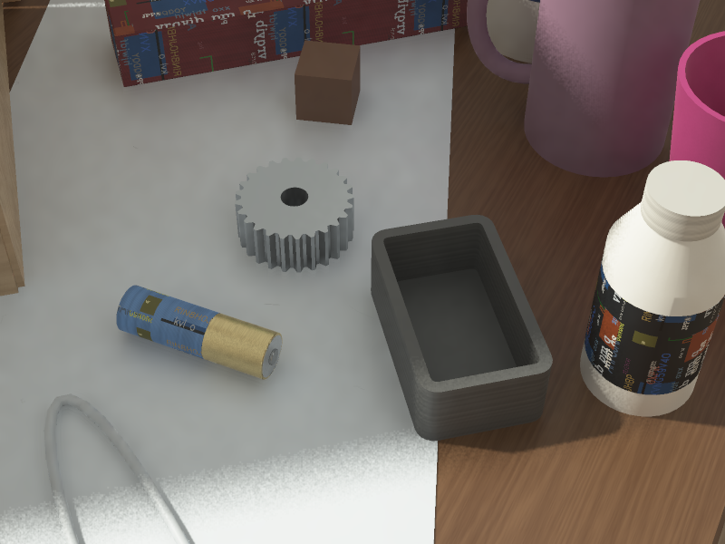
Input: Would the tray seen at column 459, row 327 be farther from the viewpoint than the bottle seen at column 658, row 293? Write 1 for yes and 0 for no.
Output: 1
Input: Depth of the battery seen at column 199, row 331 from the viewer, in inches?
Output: approx. 20.0 in
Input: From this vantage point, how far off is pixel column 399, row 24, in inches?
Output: approx. 26.5 in
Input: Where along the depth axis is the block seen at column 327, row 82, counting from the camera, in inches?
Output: approx. 24.1 in
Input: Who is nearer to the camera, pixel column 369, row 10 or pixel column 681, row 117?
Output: pixel column 681, row 117
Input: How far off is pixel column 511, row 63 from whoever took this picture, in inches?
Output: approx. 24.3 in
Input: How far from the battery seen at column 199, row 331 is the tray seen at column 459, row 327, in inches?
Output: approx. 4.5 in
